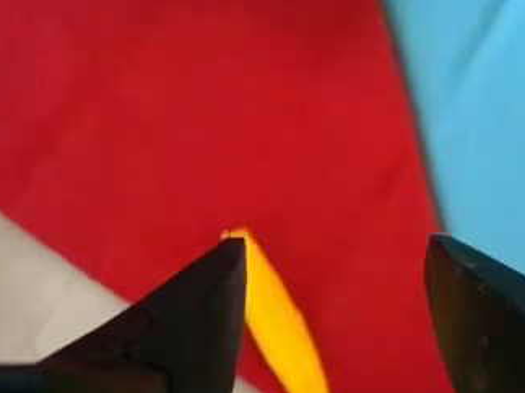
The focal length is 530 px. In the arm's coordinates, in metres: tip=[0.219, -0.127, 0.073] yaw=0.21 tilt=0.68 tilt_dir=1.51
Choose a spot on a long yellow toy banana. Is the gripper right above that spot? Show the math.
Long yellow toy banana: at (275, 320)
Where the gripper would land: (260, 286)
Error right in the image ~ 0.004 m
Error up in the image ~ -0.011 m
Image right, in the arm's axes = (cos(yaw), sin(yaw)) = (cos(0.21), sin(0.21)) = (0.978, 0.208)
Image up, in the arm's axes = (-sin(yaw), cos(yaw)) = (-0.208, 0.978)
Move = error right * image right + error up * image up = 0.004 * (0.978, 0.208) + (-0.011) * (-0.208, 0.978) = (0.006, -0.010) m
New position = tip + move = (0.219, -0.127) + (0.006, -0.010) = (0.225, -0.137) m
Length of the move = sqrt(0.006**2 + (-0.010)**2) = 0.012 m
Lined up (within 0.02 m)? 0.012 < 0.02, so yes
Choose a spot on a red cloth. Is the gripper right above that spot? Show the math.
Red cloth: at (119, 54)
Where the gripper would land: (260, 286)
Error right in the image ~ -0.054 m
Error up in the image ~ 0.086 m
Image right, in the arm's axes = (cos(yaw), sin(yaw)) = (cos(0.21), sin(0.21)) = (0.978, 0.208)
Image up, in the arm's axes = (-sin(yaw), cos(yaw)) = (-0.208, 0.978)
Move = error right * image right + error up * image up = -0.054 * (0.978, 0.208) + 0.086 * (-0.208, 0.978) = (-0.071, 0.073) m
New position = tip + move = (0.219, -0.127) + (-0.071, 0.073) = (0.148, -0.054) m
Length of the move = sqrt((-0.071)**2 + 0.073**2) = 0.102 m
Lined up (within 0.02 m)? 0.102 >= 0.02, so no
